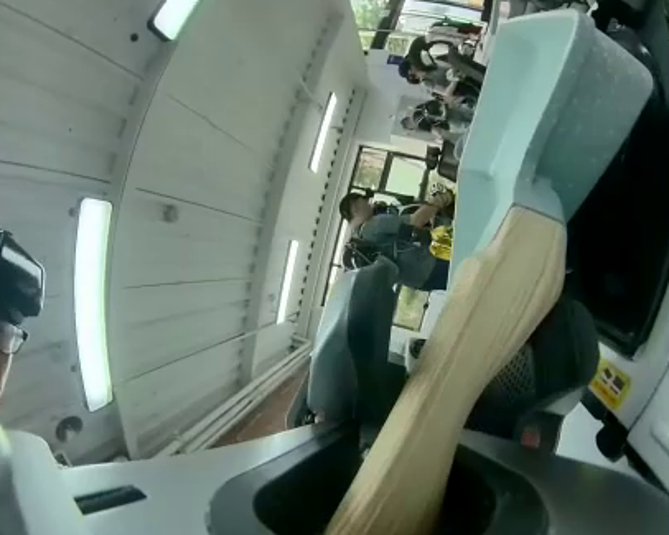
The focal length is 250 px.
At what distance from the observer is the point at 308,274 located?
4.874m

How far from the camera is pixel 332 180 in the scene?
4697 mm

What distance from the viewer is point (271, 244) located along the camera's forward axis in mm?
3162

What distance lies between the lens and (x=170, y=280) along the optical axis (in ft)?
6.742

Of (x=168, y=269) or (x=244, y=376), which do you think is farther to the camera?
(x=244, y=376)

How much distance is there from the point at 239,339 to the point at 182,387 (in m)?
0.984

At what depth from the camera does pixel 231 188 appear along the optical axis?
253.4 cm

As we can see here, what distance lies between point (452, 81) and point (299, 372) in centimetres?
478.4

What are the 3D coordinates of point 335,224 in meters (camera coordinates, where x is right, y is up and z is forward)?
(0.007, 0.809, 4.737)

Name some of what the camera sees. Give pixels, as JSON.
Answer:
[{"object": "pan handle", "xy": [407, 448]}]

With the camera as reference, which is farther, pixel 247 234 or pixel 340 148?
pixel 340 148

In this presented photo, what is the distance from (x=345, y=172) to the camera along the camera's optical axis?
4675mm

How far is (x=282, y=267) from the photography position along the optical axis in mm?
3861

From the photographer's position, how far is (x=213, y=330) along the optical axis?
270.9 centimetres

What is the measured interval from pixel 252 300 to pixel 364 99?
14.110ft

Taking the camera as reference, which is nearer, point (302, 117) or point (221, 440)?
point (221, 440)

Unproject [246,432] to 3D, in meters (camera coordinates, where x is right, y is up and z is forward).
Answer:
(-1.150, -1.960, 2.642)

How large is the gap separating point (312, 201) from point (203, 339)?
9.102 feet
